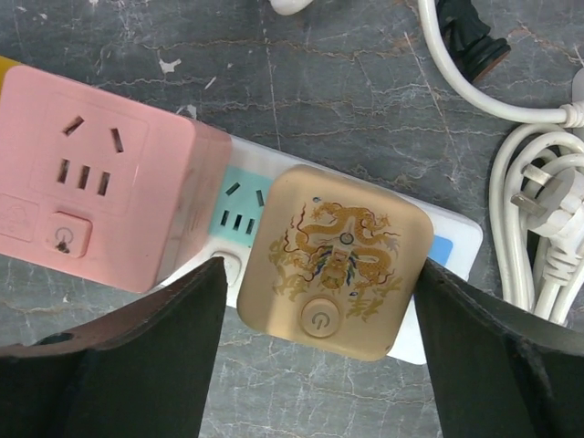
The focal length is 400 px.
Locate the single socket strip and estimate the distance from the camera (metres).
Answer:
(453, 245), 0.183 metres

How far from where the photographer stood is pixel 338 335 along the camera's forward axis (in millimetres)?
130

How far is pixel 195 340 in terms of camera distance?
11.6 cm

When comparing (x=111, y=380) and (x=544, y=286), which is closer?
(x=111, y=380)

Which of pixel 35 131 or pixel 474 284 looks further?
pixel 474 284

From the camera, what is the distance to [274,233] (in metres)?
0.127

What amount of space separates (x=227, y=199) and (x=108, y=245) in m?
0.065

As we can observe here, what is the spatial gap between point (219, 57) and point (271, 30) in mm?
30

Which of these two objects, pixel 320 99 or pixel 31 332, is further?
pixel 31 332

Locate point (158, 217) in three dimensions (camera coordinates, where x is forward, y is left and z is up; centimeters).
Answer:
(12.8, 4.2, 0.0)

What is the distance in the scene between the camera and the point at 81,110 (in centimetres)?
12.4

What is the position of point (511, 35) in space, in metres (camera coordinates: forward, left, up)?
(0.193, -0.113, 0.095)

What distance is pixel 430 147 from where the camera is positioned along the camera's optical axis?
0.675 feet

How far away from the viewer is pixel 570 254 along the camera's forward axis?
181 millimetres

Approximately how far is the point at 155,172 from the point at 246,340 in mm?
136

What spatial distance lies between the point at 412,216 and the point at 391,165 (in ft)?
0.295

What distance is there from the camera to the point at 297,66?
0.666 feet

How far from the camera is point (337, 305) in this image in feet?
0.422
